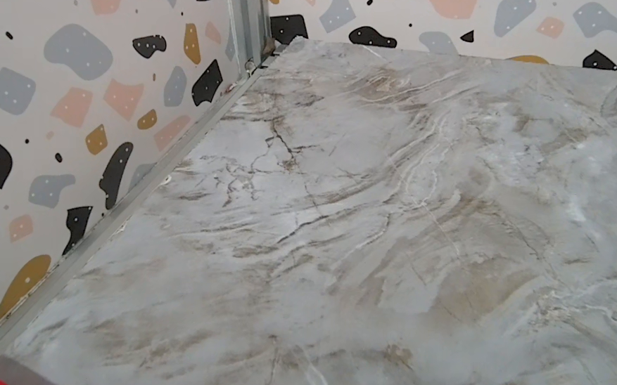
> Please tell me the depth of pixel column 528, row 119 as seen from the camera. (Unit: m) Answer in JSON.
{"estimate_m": 0.38}
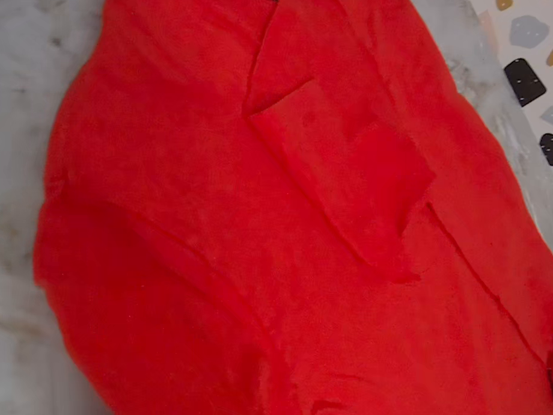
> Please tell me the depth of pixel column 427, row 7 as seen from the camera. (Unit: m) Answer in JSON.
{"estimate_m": 0.45}
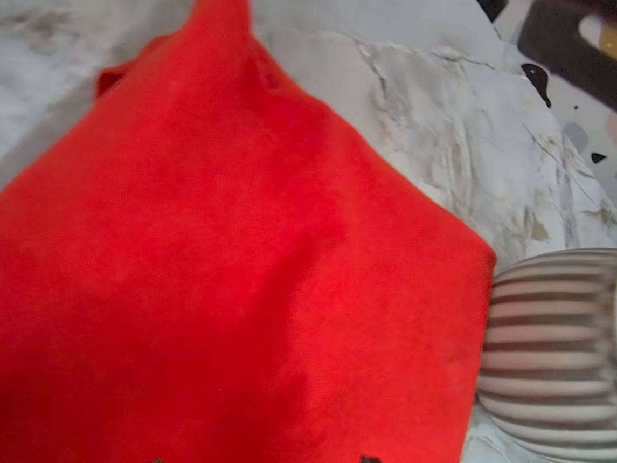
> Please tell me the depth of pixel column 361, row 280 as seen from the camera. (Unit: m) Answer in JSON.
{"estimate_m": 0.17}
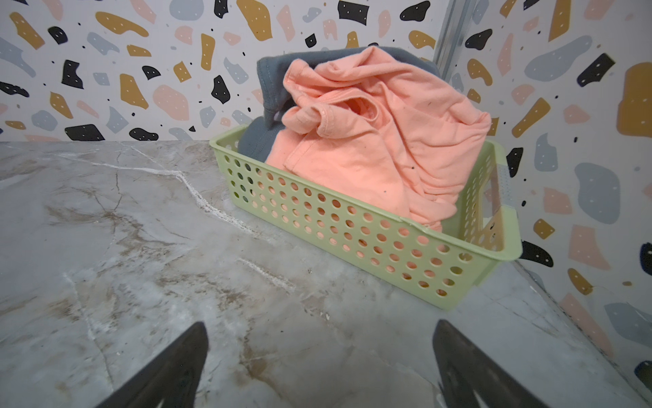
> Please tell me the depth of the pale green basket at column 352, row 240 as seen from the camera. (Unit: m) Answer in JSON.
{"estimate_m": 0.21}
